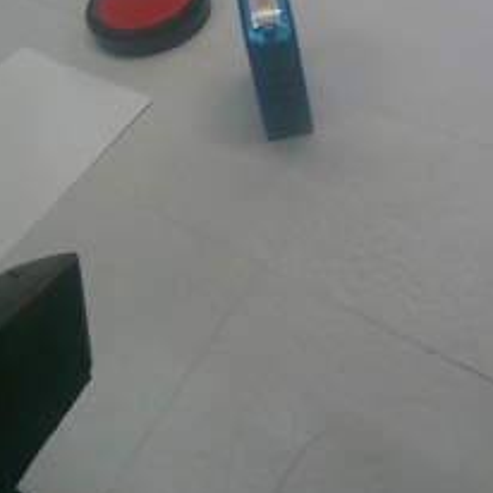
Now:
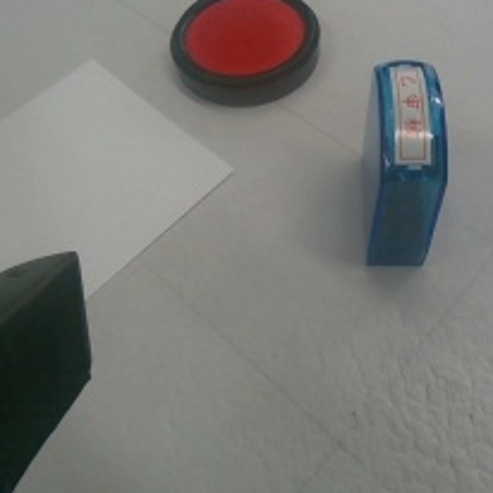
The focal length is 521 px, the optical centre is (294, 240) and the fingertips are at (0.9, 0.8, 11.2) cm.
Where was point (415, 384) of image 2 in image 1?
[317, 213]
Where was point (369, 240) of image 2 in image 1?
[262, 117]
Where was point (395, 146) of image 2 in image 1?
[253, 22]
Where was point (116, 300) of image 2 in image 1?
[68, 210]
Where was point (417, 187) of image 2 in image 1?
[277, 47]
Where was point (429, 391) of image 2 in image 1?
[329, 215]
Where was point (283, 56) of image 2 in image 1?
[179, 5]
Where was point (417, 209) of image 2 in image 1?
[284, 68]
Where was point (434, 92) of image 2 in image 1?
out of view
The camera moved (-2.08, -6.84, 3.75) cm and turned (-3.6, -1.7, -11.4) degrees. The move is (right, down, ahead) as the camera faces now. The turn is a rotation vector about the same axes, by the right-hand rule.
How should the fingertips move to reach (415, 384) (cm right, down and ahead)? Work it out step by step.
Same point in image 1: (317, 213)
Lens distortion: small
Corrected for the turn = (317, 213) rotated by (3.6, 1.7, 11.4) degrees = (341, 187)
Shift in y = 187 - 384 = -197 px
Pixels from centre = 187 - 240 = -53 px
Depth = (focal length × move down - pixels from centre × move ahead) / shift = (521 × (-6.84) - (-53) × 3.75) / (-197) = (-3563.64 - (-198.75)) / (-197) = -3364.89 / (-197) = 17.1 cm
Right of the camera = (x - centre x) × depth / focal length = (415 - 294) × 17.1 / 521 = 4.0 cm
Down from the camera = (y - centre y) × depth / focal length = (384 - 240) × 17.1 / 521 = 4.7 cm
From the fingertips = (right, down, depth) - fingertips = (4.0, 4.7, 17.1) - (0.9, 0.8, 11.2) = (3.1, 3.9, 5.9) cm
Would the fingertips close on that exact spot? no
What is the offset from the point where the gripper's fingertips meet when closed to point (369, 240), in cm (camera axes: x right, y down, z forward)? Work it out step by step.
Same point in image 1: (262, 117)
Lens distortion: small
Corrected for the turn = (262, 117) rotated by (3.6, 1.7, 11.4) degrees = (306, 80)
Shift in y = 80 - 240 = -160 px
Pixels from centre = 80 - 240 = -160 px
Depth = (focal length × move down - pixels from centre × move ahead) / shift = (521 × (-6.84) - (-160) × 3.75) / (-160) = (-3563.64 - (-600)) / (-160) = -2963.64 / (-160) = 18.5 cm
Right of the camera = (x - centre x) × depth / focal length = (369 - 294) × 18.5 / 521 = 2.7 cm
Down from the camera = (y - centre y) × depth / focal length = (240 - 240) × 18.5 / 521 = 0.0 cm
From the fingertips = (right, down, depth) - fingertips = (2.7, 0.0, 18.5) - (0.9, 0.8, 11.2) = (1.8, -0.8, 7.3) cm
Would the fingertips close on that exact spot? no
